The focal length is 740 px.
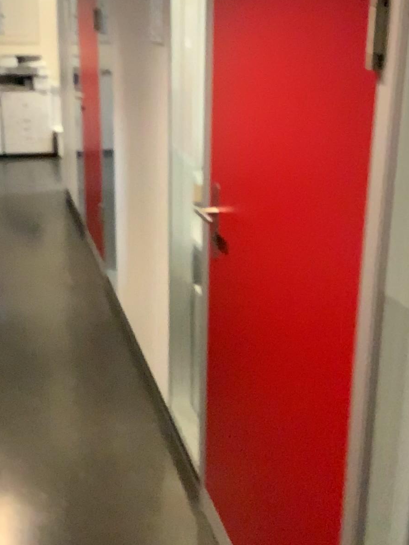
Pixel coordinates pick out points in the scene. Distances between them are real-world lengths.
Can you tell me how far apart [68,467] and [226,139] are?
1437 mm

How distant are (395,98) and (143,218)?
2.19 metres

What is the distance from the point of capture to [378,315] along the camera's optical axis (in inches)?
51.6

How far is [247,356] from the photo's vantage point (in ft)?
6.59

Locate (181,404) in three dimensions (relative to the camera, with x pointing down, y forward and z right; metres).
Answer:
(0.52, 2.96, -0.09)

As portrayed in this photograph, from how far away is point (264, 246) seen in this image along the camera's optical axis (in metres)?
1.81

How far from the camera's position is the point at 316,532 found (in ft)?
5.40

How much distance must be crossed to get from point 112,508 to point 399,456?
1458 millimetres

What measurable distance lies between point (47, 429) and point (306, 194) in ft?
6.17

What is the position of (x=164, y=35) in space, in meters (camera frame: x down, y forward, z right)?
(-0.89, 2.76, -0.15)

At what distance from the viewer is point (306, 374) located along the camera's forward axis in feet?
5.35

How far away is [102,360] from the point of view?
3.66 m

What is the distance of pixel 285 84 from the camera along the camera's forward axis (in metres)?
1.60

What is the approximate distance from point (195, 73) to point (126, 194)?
110 centimetres

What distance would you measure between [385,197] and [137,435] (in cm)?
202

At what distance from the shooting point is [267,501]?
1.92m

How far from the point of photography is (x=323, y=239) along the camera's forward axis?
1.49 m

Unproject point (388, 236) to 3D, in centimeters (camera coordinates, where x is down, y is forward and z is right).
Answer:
(-6, 123, 30)
